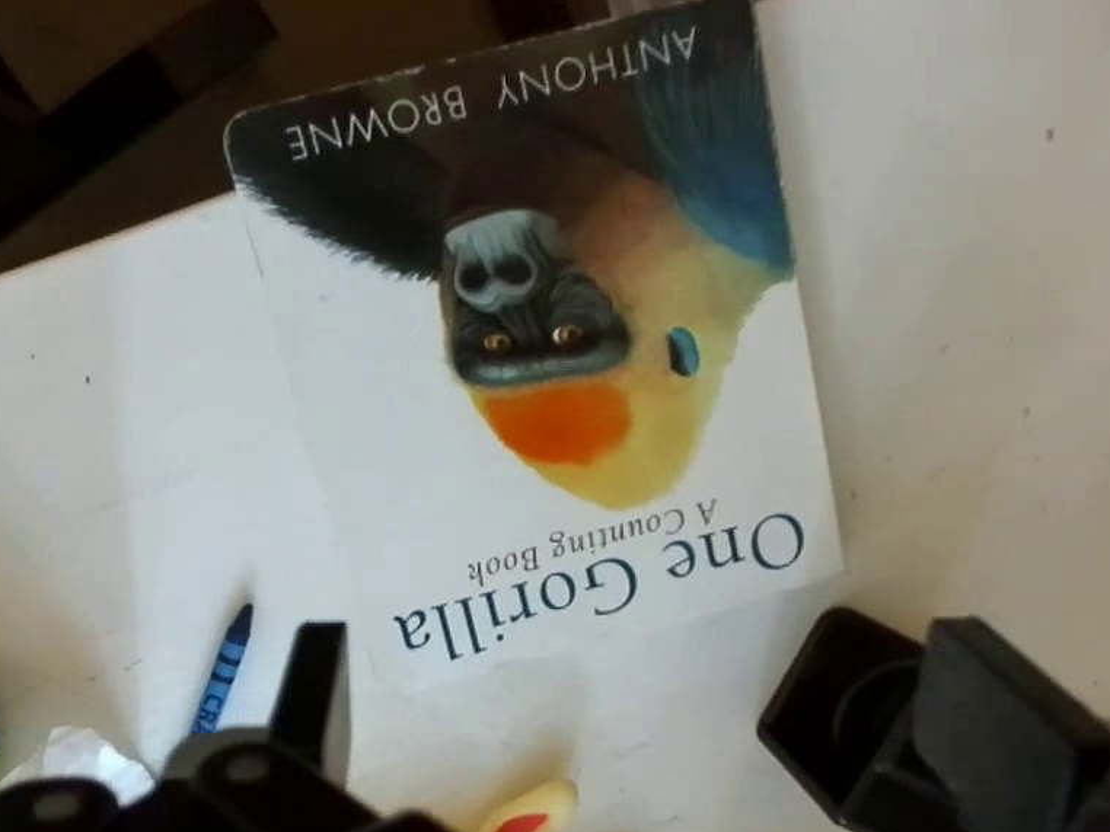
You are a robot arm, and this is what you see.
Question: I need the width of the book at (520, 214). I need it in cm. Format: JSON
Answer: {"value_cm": 15.7}

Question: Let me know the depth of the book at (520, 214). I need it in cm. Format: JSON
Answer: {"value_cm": 31.6}

